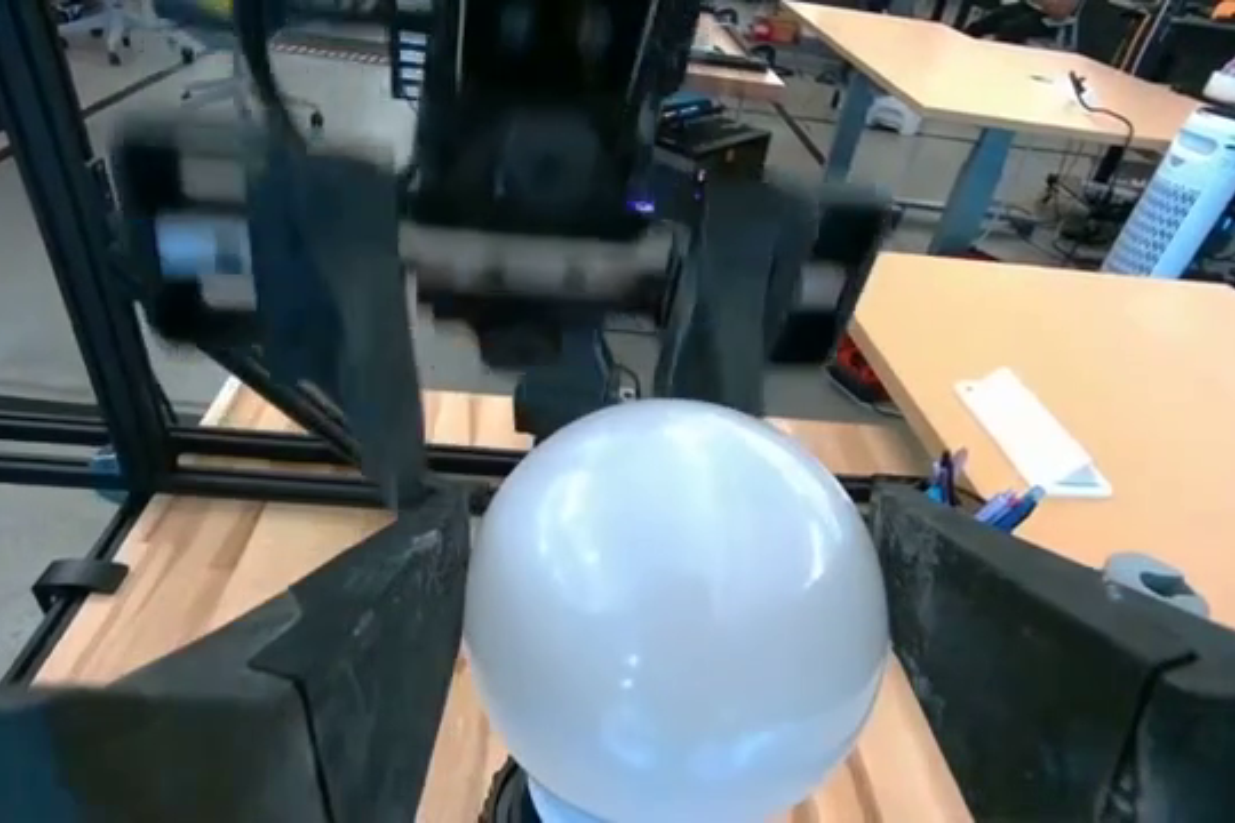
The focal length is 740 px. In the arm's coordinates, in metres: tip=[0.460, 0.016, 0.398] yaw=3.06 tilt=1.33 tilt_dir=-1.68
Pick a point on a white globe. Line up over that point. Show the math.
White globe: pixel (678, 620)
Going straight down, the gripper lands at: (665, 532)
Gap right in the picture: about -0.001 m
Gap up in the picture: about -0.018 m
Picture right, in the arm's axes = (cos(yaw), sin(yaw)) = (cos(3.06), sin(3.06)) = (-0.997, 0.082)
Picture up, in the arm's axes = (-sin(yaw), cos(yaw)) = (-0.082, -0.997)
Move = gap right * picture right + gap up * picture up = -0.001 * (-0.997, 0.082) + (-0.018) * (-0.082, -0.997) = (0.002, 0.018) m
Goal = tip + move = (0.460, 0.016) + (0.002, 0.018) = (0.462, 0.034) m
Length of the move = sqrt(0.002^2 + 0.018^2) = 0.018 m
Lined up before the move (within 0.02 m)? 0.018 < 0.02, so yes
